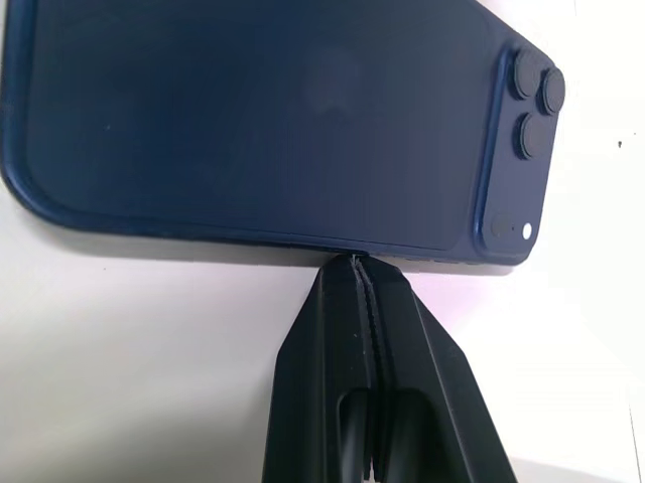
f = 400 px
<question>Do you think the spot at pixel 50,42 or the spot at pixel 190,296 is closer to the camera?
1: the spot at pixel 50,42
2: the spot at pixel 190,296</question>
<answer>1</answer>
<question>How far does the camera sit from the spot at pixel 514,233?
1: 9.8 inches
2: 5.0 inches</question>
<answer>2</answer>
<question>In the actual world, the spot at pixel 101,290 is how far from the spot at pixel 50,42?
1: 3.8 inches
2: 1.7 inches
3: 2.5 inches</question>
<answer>2</answer>
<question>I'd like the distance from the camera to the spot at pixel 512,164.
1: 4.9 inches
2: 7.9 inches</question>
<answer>1</answer>
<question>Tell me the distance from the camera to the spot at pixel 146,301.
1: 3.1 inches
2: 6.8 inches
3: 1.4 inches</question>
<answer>1</answer>
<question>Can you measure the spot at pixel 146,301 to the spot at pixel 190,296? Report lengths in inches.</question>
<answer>0.3 inches</answer>
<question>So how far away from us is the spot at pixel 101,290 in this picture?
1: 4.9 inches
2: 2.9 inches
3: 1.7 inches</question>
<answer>2</answer>
